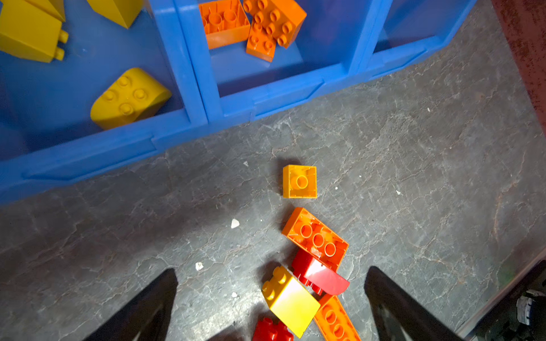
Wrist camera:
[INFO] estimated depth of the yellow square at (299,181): 206 millimeters
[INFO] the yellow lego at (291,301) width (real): 33 millimeters
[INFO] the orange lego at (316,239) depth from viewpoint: 203 millimeters
